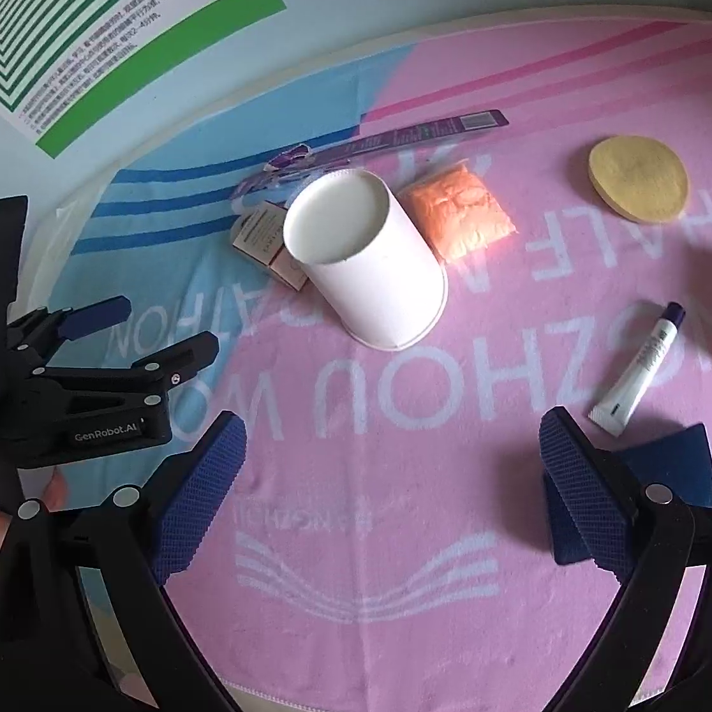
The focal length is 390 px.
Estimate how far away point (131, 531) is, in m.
0.06
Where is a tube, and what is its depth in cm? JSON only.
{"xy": [615, 410], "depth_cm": 17.5}
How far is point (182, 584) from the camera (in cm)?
21.0
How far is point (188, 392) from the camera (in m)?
0.27
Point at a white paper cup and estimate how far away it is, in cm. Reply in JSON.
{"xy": [353, 237], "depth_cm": 16.4}
